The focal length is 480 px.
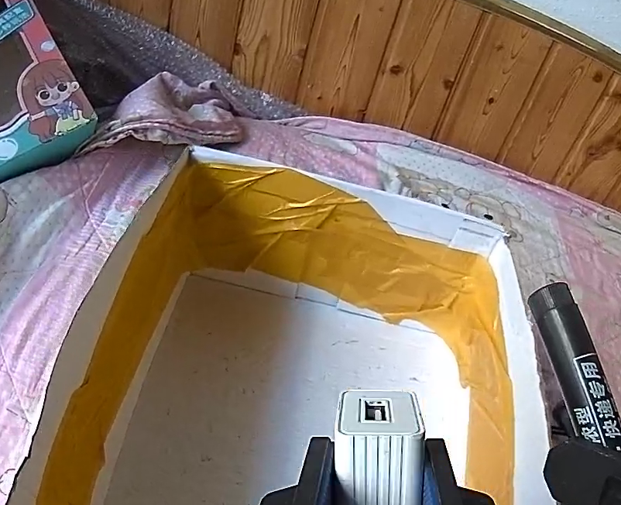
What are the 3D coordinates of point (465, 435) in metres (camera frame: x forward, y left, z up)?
(0.313, -0.111, -0.131)

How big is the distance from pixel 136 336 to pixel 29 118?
0.864ft

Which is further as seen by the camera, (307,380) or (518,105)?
(518,105)

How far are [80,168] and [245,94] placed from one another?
240 mm

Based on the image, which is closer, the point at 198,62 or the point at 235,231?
the point at 235,231

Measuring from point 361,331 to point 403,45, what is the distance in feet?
1.178

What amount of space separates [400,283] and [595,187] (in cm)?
43.0

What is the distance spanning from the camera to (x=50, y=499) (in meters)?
0.177

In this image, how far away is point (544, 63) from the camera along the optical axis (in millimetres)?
502

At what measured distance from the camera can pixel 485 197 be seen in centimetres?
56.8

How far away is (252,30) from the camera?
54.7cm

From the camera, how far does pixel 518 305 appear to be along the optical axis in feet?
0.843

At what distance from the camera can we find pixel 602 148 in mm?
552

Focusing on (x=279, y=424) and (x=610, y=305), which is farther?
(x=610, y=305)

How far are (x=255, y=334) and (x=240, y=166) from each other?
0.124 meters

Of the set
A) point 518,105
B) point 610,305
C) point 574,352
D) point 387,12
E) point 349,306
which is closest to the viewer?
point 574,352

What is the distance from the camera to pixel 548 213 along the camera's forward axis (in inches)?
22.77

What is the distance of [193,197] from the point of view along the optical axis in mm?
331

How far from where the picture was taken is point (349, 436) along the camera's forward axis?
10.0 centimetres

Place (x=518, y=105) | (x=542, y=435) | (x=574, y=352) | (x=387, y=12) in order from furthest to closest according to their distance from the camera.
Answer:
1. (x=518, y=105)
2. (x=387, y=12)
3. (x=542, y=435)
4. (x=574, y=352)

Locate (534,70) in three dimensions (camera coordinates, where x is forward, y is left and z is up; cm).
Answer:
(51.1, -26.4, 23.5)

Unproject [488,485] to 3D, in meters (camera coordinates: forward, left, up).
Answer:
(0.229, -0.098, -0.129)

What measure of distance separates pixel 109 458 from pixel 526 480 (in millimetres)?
236
